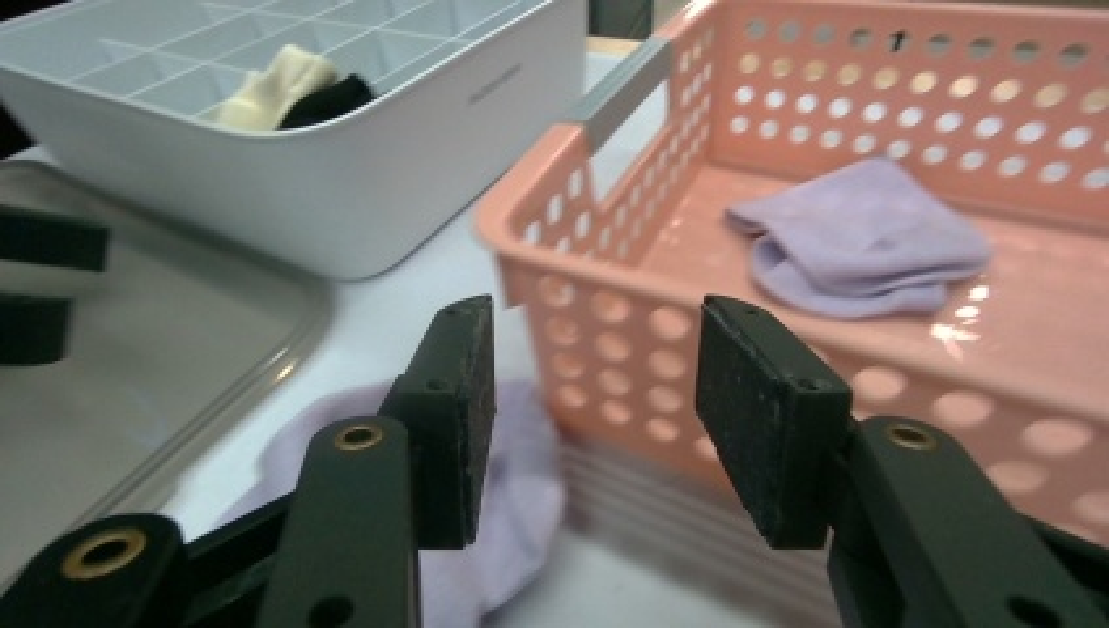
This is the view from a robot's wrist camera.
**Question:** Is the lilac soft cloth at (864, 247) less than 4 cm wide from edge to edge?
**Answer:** no

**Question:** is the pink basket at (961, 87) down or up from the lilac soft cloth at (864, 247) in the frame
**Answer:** up

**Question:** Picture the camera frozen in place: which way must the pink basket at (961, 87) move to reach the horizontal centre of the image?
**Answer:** left

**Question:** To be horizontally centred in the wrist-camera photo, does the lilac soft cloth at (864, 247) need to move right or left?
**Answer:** left

